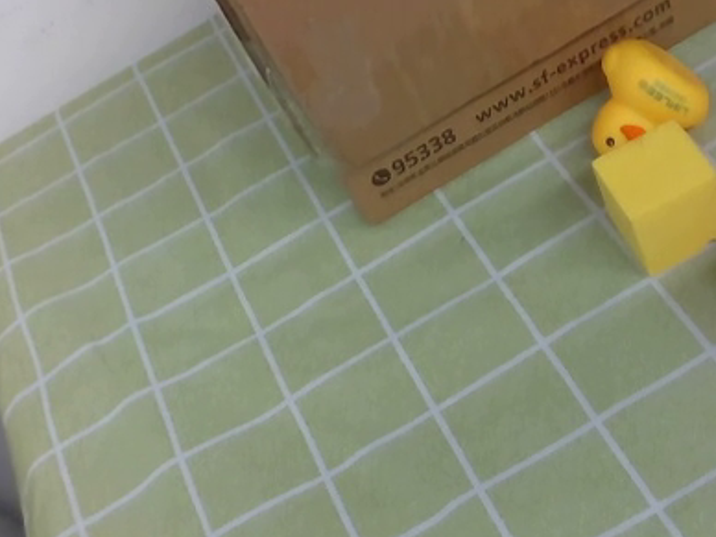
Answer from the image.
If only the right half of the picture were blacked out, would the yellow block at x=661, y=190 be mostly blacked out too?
Yes.
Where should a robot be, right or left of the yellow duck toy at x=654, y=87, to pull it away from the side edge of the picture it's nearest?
Left.
